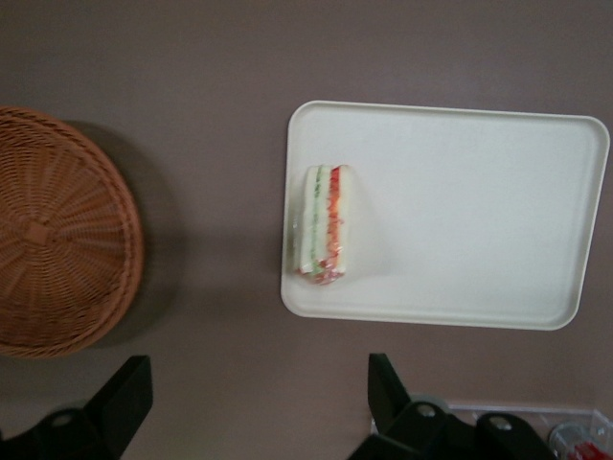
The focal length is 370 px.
Camera distance of the sandwich at (324, 223)? [mm] Just the number.
=> 427
Estimate the distance from the camera to the surface at (581, 224). [mm] Just the number.
=> 460
What is the distance between the camera and the cream tray at (469, 210)? [mm] Just the number.
=> 462
The sandwich at (324, 223) and the reddish-brown wicker basket at (54, 260): distance? [mm] Just the number.
=> 349
does the reddish-brown wicker basket at (54, 260) sit further than 300 millimeters away from the lens
=> Yep.
How far into the scene is the surface at (309, 113), counting from the camera? [mm] Just the number.
=> 447
Estimate the camera's range to the surface at (110, 370). [mm] Just the number.
=> 515
Calculate the distance from the cream tray at (469, 210) to the surface at (581, 224). [mm] Just the number.
=> 141
